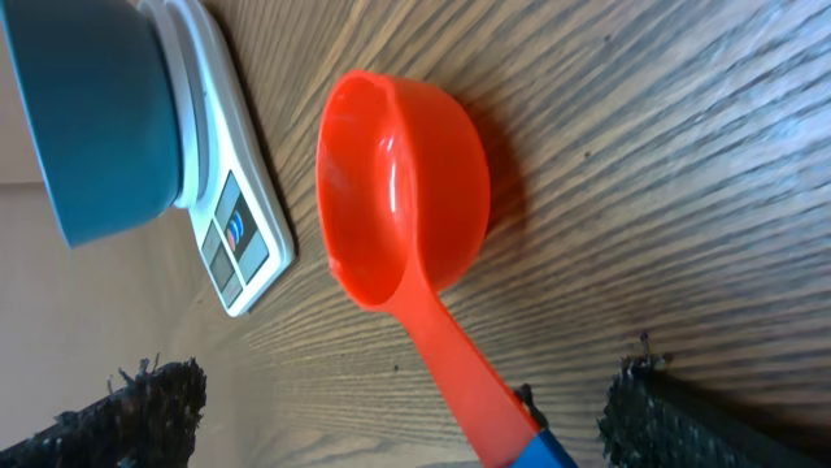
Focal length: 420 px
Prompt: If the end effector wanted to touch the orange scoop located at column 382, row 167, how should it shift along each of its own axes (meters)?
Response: left by 0.009 m, up by 0.036 m and forward by 0.050 m

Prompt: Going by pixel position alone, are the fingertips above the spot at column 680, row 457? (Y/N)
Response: Y

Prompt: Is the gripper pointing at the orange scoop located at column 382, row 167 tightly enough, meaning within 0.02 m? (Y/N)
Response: N

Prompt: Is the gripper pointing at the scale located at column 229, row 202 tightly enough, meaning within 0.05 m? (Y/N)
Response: N

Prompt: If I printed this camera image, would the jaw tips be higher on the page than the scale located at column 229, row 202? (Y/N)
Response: N

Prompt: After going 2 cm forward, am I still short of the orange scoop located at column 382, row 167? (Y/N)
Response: Y

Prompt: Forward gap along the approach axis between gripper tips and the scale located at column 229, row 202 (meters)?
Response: 0.169 m

